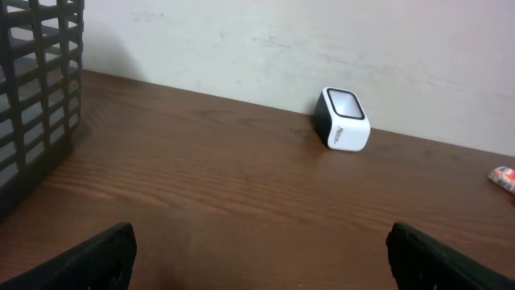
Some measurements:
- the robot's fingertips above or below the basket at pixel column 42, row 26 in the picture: below
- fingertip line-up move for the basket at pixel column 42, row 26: 190 mm left, then 66 mm up
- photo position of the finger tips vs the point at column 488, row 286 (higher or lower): higher
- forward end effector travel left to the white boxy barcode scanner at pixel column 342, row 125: 380 mm
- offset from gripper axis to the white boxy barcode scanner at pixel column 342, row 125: 154 mm right, then 106 mm down
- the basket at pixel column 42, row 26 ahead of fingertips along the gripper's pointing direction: 178 mm
